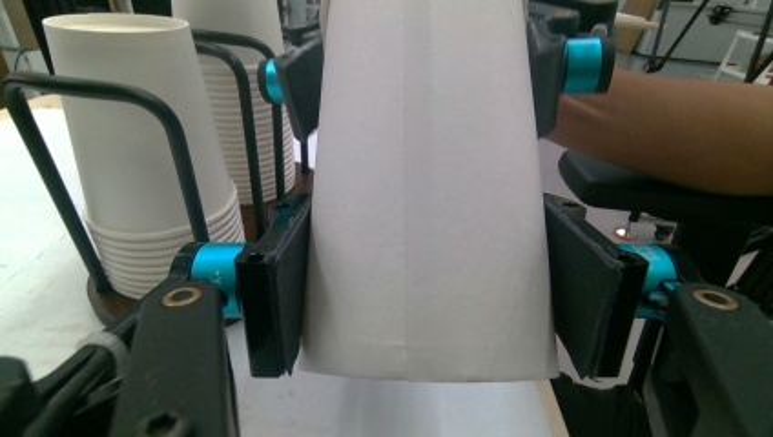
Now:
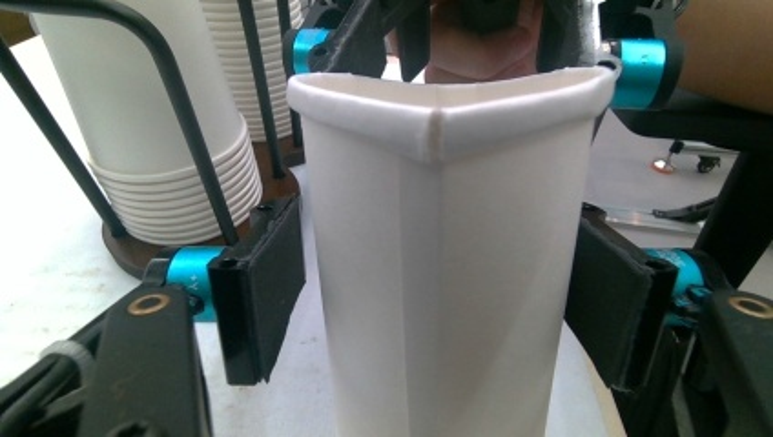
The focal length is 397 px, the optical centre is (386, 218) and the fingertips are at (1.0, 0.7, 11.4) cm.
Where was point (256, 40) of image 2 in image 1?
[250, 117]
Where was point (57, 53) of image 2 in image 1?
[76, 127]
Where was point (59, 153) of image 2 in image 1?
[59, 211]
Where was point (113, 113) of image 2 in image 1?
[118, 178]
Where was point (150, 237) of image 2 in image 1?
[135, 293]
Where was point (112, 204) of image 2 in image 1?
[101, 260]
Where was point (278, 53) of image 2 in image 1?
[268, 127]
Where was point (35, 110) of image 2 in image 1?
[45, 169]
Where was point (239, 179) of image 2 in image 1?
[228, 238]
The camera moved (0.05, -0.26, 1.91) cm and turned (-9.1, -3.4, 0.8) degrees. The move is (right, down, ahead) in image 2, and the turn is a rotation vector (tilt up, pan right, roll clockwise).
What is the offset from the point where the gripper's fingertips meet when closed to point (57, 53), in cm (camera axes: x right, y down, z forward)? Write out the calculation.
In image 1: (76, 127)
Lens distortion: small
Corrected for the turn = (76, 127) rotated by (9.1, 3.4, -0.8) degrees = (97, 68)
Parallax in x = 97 − 57 = 40 px
Pixels from centre = 97 − 386 = -289 px
Depth = (focal length × move right − pixels from centre × move ahead) ÷ parallax = (397 × 0.05 − (-289) × 1.91) ÷ 40 = (19.85 − (-551.99)) ÷ 40 = 571.84 ÷ 40 = 14.3 cm
Right of the camera ≈ -12.0 cm
Down from the camera ≈ -6.0 cm
Offset = (right, down, depth) − fingertips = (-12.0, -6.0, 14.3) − (1.0, 0.7, 11.4) = (-13.0, -6.7, 2.9) cm
Between the fingers? no
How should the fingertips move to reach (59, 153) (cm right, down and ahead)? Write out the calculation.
In image 1: (59, 211)
Lens distortion: small
Corrected for the turn = (59, 211) rotated by (9.1, 3.4, -0.8) degrees = (92, 153)
Parallax in x = 92 − 59 = 33 px
Pixels from centre = 92 − 386 = -294 px
Depth = (focal length × move right − pixels from centre × move ahead) ÷ parallax = (397 × 0.05 − (-294) × 1.91) ÷ 33 = (19.85 − (-561.54)) ÷ 33 = 581.39 ÷ 33 = 17.6 cm
Right of the camera ≈ -14.7 cm
Down from the camera ≈ -2.9 cm
Offset = (right, down, depth) − fingertips = (-14.7, -2.9, 17.6) − (1.0, 0.7, 11.4) = (-15.7, -3.6, 6.2) cm
Between the fingers? no
